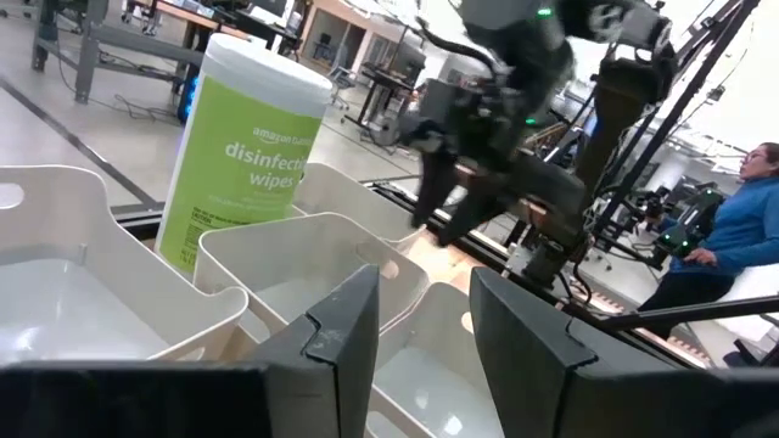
Prompt: Estimate the vertical offset, in the end effector's frame, from the end-effector axis to the disinfecting wipes canister @ (261, 99).
Response: 4.2 cm up

Prompt: remaining end effector advance to the disinfecting wipes canister @ (261, 99)?
Response: About 21.4 cm

Prompt: What's the lateral misalignment of the disinfecting wipes canister @ (261, 99) relative to the jaws?
Response: 11.0 cm left

